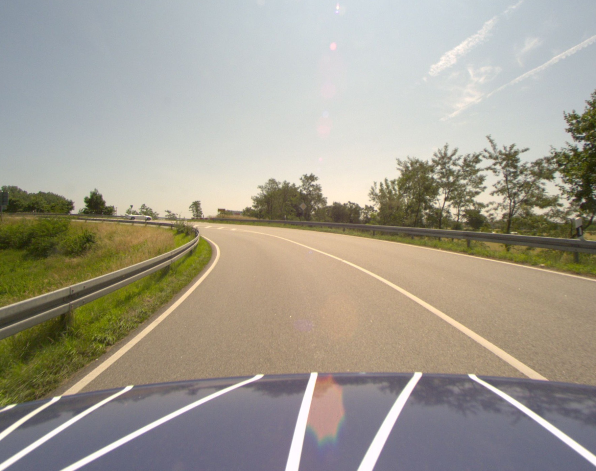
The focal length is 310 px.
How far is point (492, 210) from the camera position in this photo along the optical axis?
17.2 meters

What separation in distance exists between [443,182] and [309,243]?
8846 millimetres

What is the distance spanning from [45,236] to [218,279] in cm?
4067

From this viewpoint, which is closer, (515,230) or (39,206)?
(515,230)

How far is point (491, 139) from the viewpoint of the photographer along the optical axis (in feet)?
56.7

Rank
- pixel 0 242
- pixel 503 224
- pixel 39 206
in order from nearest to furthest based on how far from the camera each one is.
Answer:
pixel 503 224
pixel 0 242
pixel 39 206

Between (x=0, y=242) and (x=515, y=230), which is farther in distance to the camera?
(x=0, y=242)

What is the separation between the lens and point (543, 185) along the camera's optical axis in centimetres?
1669

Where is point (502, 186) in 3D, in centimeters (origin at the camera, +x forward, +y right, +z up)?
(1856, 1288, 305)

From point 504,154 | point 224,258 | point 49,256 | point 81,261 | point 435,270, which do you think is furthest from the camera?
point 49,256

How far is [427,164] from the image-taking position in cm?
1902

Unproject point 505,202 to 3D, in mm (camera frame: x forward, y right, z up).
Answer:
(18006, 12663, 2034)

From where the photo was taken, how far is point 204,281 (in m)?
8.44

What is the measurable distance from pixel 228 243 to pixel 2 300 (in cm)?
1307

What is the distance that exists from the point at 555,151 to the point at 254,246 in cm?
1343

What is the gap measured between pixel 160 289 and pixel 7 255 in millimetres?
43083

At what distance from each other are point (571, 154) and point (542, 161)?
25.1 ft

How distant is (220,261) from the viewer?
1181 centimetres

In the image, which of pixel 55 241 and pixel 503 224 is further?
pixel 55 241

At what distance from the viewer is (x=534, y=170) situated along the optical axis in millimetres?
16085

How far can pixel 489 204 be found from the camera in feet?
58.0

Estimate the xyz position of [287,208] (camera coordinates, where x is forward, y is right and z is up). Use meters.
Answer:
(43.99, -1.34, 3.95)

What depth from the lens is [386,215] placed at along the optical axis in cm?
2992
